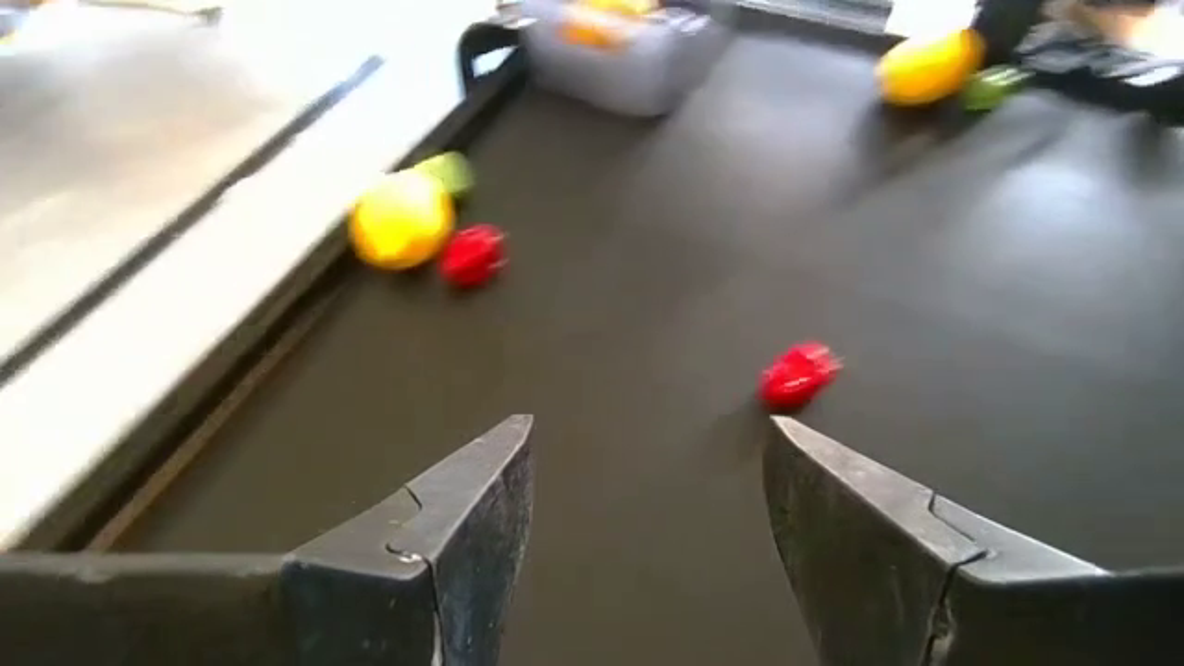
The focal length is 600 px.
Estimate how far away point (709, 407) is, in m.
0.332
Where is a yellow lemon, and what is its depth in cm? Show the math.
Position in the image: (404, 215)
Edges: (361, 256), (442, 188)
Size in pixels = √((442 − 361)² + (256 − 188)²) = 106 px
Real size ≈ 6.8 cm
Distance from the camera = focal length × real size / size in pixels = 600 × 6.8 / 106 = 38.5 cm
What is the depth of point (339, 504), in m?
0.302
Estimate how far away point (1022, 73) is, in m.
0.507
